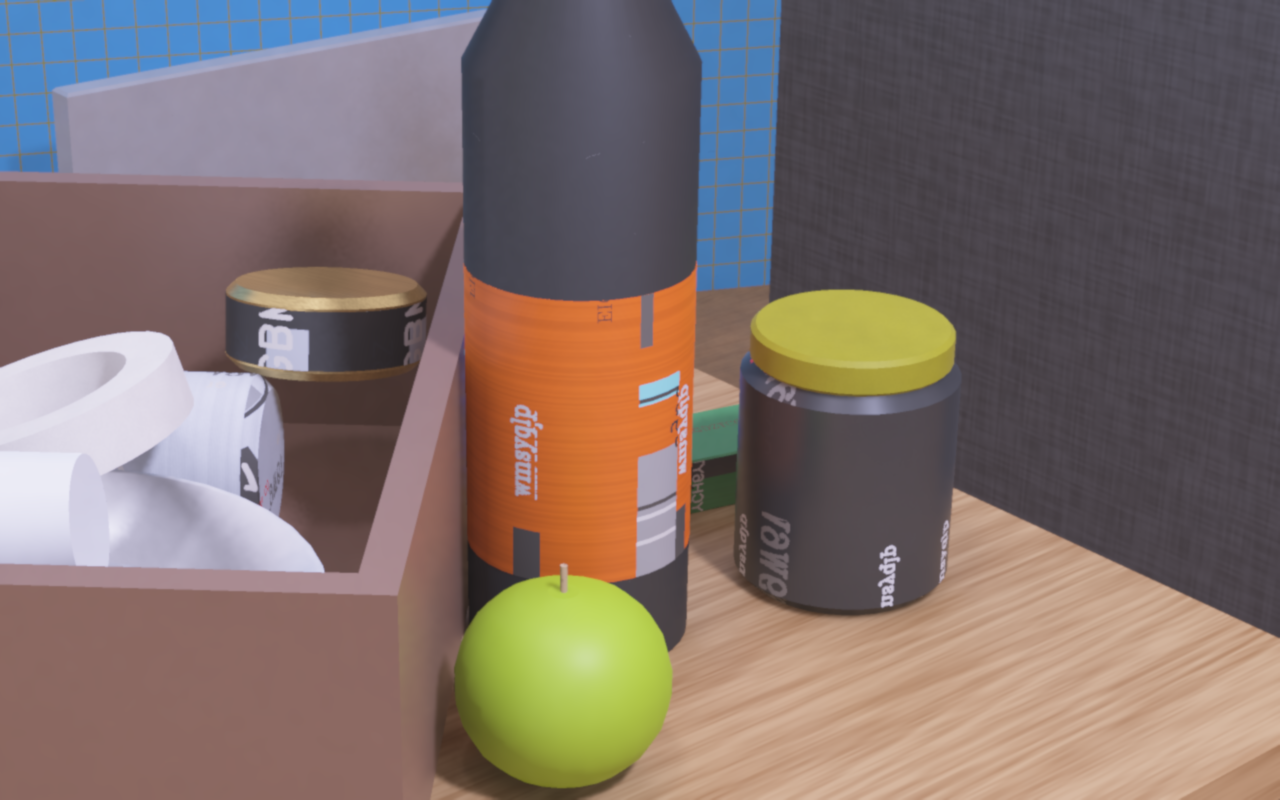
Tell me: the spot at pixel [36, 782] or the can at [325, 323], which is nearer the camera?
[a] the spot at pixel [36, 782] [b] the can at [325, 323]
a
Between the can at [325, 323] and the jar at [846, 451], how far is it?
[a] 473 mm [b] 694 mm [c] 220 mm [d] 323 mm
c
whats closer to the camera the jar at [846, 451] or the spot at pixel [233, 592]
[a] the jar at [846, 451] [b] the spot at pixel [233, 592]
b
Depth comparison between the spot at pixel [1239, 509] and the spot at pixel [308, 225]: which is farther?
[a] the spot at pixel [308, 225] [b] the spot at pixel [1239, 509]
b
